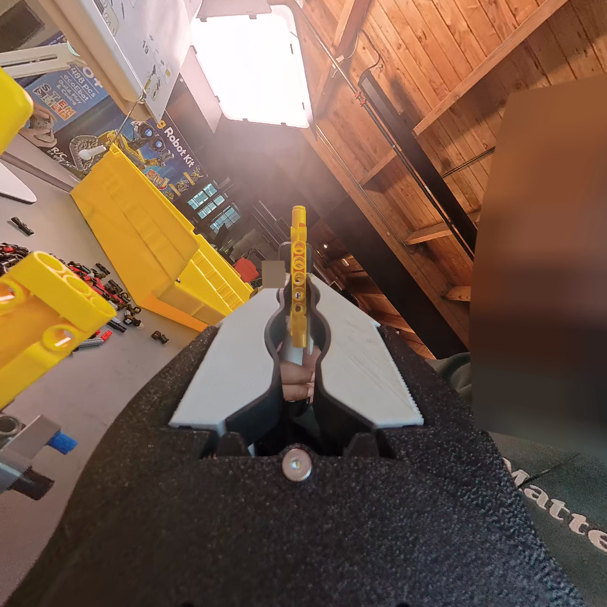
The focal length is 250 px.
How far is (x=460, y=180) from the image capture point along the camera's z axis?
2.97 m

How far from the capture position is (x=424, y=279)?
4378 millimetres

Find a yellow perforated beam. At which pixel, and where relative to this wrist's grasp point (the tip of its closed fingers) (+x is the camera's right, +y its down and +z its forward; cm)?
(298,262), offset (-0.2, -0.7, -1.9)

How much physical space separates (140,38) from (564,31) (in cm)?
283.1

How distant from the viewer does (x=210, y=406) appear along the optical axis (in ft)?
0.22

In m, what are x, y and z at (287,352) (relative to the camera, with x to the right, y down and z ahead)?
(-0.016, 0.049, 0.250)

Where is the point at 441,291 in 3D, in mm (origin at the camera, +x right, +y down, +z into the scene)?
(2413, -218, 4453)

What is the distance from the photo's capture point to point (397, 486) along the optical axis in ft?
0.16

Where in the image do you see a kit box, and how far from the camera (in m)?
(157, 141), 0.551 m

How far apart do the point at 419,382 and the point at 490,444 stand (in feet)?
0.07

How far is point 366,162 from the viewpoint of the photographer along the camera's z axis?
12.522 feet

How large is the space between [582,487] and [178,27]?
612 millimetres

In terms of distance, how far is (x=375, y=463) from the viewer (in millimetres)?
52

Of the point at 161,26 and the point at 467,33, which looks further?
the point at 467,33

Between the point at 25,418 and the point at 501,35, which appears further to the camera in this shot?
the point at 501,35

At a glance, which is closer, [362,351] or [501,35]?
[362,351]

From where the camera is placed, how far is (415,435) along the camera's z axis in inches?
2.43

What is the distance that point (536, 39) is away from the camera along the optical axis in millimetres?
1792

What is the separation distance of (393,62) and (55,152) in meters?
3.35
